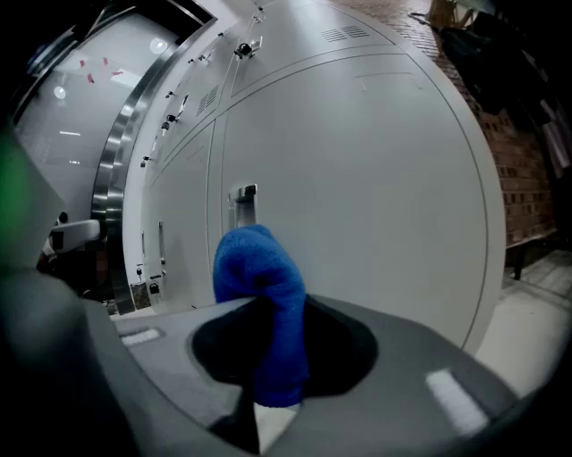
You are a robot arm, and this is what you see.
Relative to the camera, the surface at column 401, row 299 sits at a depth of 0.08 m.
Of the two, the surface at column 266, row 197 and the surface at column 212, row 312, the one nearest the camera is the surface at column 212, row 312.
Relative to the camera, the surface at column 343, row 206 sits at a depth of 0.10 m.
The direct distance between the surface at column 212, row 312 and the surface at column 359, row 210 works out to 0.12 m.
